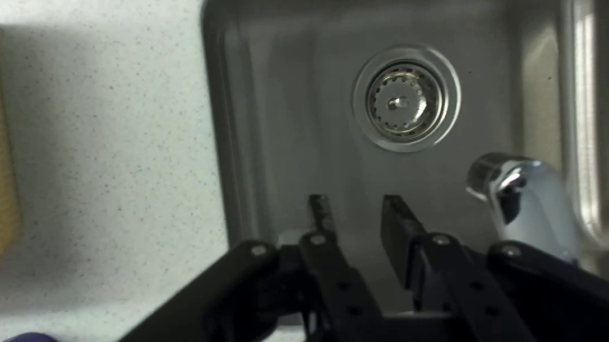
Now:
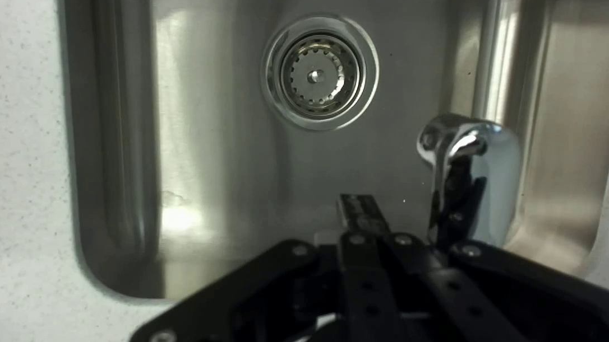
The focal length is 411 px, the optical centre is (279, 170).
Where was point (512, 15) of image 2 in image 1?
[587, 16]
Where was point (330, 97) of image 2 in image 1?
[413, 120]
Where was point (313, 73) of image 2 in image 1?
[395, 100]
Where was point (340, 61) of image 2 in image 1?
[419, 85]
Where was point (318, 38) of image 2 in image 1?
[397, 67]
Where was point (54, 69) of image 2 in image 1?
[206, 129]
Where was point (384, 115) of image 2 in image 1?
[471, 129]
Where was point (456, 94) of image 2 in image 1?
[540, 100]
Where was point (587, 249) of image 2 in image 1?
out of view
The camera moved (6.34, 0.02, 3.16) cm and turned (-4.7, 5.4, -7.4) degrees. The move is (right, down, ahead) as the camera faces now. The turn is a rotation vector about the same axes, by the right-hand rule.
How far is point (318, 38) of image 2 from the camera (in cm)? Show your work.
Same point in image 1: (397, 67)
Lens distortion: small
Without the rotation = (397, 67) rotated by (4.7, -5.4, 7.4) degrees = (373, 47)
Parallax in x = 373 - 318 = 55 px
Pixels from centre = 373 - 279 = 94 px
Depth = (focal length × move right - pixels from centre × move ahead) / parallax = (411 × 6.34 - 94 × 3.16) / 55 = (2605.74 - 297.04) / 55 = 2308.7 / 55 = 42.0 cm
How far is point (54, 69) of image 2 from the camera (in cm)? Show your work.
Same point in image 1: (206, 129)
Lens distortion: small
Without the rotation = (206, 129) rotated by (4.7, -5.4, 7.4) degrees = (172, 81)
Parallax in x = 172 - 54 = 118 px
Pixels from centre = 172 - 279 = -107 px
Depth = (focal length × move right - pixels from centre × move ahead) / parallax = (411 × 6.34 - (-107) × 3.16) / 118 = (2605.74 - (-338.12)) / 118 = 2943.86 / 118 = 24.9 cm
